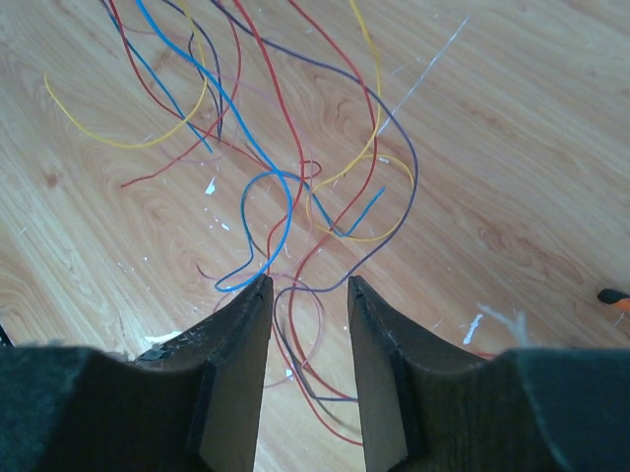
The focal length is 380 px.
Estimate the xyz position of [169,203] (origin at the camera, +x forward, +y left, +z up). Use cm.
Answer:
(35.8, 13.4, 2.9)

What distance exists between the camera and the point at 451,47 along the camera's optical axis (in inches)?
14.12

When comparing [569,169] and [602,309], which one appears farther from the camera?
[569,169]

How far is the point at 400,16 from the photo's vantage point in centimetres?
37.7

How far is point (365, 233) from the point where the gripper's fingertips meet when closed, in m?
0.181

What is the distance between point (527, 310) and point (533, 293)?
14 mm

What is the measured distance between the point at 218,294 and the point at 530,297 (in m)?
0.249

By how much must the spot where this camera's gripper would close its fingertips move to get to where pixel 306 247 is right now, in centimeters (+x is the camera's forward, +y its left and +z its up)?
(17.7, -0.2, 0.8)

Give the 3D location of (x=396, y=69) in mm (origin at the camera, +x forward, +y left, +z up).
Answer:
(361, -80, 156)

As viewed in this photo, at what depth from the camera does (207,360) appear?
0.068m

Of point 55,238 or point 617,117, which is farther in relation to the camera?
point 55,238

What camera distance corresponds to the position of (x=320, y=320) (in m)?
0.307

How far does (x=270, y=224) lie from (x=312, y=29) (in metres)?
0.212

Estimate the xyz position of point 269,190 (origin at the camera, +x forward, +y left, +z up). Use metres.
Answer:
(0.346, 0.039, 0.039)

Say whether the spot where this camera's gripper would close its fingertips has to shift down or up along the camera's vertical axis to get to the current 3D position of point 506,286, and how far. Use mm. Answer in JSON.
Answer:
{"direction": "down", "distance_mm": 21}

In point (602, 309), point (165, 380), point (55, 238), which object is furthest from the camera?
point (55, 238)

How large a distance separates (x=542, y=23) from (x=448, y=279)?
26.0 centimetres

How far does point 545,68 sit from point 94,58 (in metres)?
0.463

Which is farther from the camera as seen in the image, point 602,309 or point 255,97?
point 255,97

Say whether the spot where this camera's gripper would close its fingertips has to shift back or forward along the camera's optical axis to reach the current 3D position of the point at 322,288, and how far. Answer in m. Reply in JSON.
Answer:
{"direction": "forward", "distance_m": 0.165}

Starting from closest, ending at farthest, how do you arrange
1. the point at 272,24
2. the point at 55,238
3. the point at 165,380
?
the point at 165,380 < the point at 55,238 < the point at 272,24

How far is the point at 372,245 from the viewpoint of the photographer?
0.318m

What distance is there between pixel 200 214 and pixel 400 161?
18.5cm

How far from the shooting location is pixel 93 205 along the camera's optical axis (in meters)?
0.371

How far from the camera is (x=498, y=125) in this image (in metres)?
0.330

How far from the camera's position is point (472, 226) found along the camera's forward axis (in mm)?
310

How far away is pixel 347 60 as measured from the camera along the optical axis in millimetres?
372
